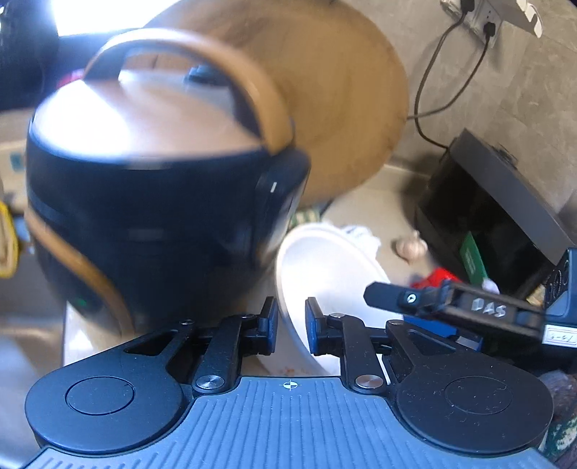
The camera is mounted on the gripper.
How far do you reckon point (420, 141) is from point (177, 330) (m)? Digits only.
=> 0.629
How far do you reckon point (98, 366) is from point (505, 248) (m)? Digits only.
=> 0.494
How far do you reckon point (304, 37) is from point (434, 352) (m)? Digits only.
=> 0.356
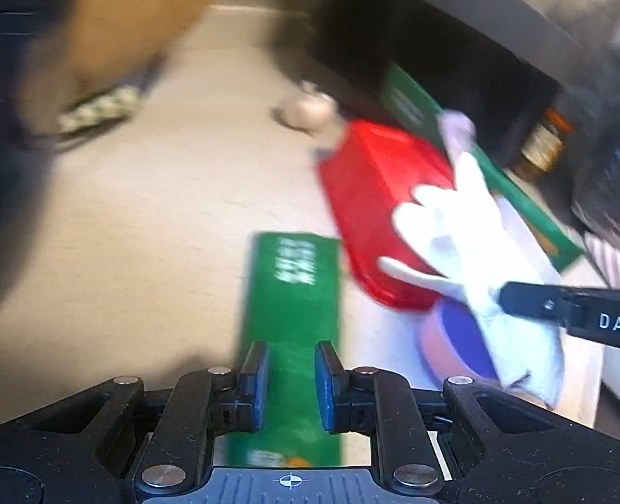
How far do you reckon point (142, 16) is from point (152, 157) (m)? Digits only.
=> 0.117
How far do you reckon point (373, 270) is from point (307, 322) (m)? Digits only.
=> 0.080
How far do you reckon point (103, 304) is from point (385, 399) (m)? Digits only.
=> 0.180
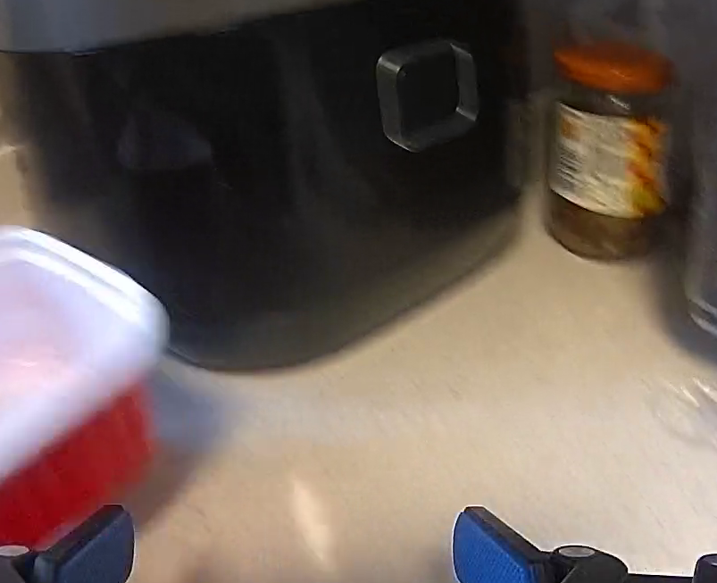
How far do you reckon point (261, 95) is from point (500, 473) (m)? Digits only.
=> 0.176
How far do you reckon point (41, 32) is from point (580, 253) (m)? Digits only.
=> 0.307
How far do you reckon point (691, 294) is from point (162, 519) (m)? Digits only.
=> 0.259
